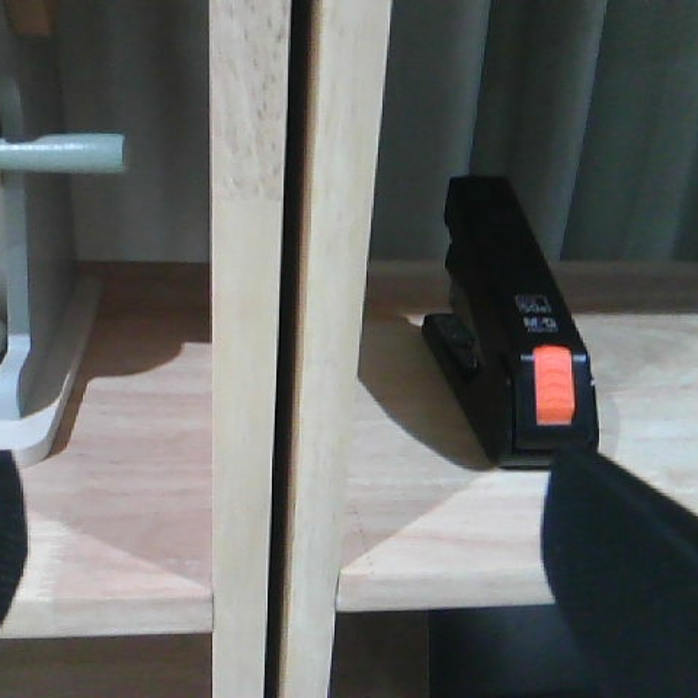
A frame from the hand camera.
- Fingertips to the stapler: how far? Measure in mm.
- around 220 millimetres
